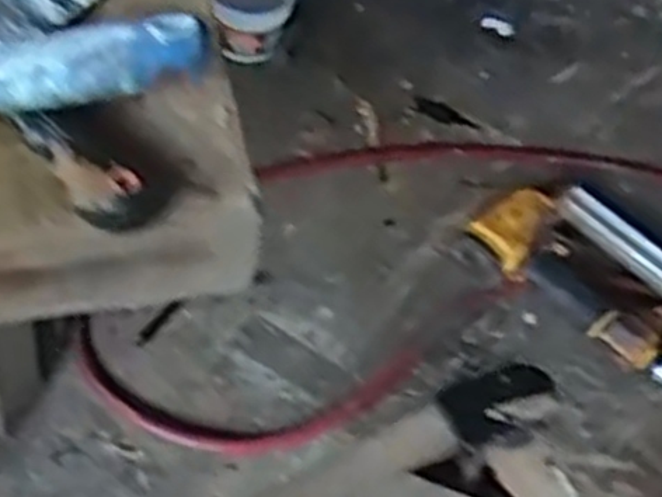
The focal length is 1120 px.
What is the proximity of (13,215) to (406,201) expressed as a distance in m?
0.745

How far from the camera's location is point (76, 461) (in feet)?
3.034

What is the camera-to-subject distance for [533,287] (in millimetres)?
1064

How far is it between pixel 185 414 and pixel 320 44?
0.456 metres

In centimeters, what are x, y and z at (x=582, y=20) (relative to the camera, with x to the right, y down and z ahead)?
(29.0, -26.4, 136.2)

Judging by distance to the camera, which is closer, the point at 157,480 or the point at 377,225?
the point at 157,480

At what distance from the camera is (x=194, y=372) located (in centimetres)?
101.6

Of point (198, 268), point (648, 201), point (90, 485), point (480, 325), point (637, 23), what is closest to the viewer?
point (198, 268)

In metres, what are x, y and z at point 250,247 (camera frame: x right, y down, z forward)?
(-0.035, 0.000, 0.483)

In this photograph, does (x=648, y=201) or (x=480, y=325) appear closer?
(x=480, y=325)

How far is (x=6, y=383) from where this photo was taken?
2.939ft

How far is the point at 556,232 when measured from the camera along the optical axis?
1.118 m

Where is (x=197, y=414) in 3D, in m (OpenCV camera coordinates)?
(-0.120, 0.149, 0.995)

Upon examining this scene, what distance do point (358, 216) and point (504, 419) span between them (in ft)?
2.113

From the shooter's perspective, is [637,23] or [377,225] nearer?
[377,225]

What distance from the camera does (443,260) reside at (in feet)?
3.588

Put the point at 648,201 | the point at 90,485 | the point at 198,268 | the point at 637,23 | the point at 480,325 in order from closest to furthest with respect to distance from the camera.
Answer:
the point at 198,268
the point at 90,485
the point at 480,325
the point at 648,201
the point at 637,23

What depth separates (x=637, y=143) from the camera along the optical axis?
4.233ft

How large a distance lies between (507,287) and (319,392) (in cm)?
21.1

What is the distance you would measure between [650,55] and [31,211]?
1.027m

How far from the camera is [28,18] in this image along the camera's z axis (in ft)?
1.617

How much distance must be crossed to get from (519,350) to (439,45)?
0.393m

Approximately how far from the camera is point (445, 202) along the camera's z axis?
1169 millimetres
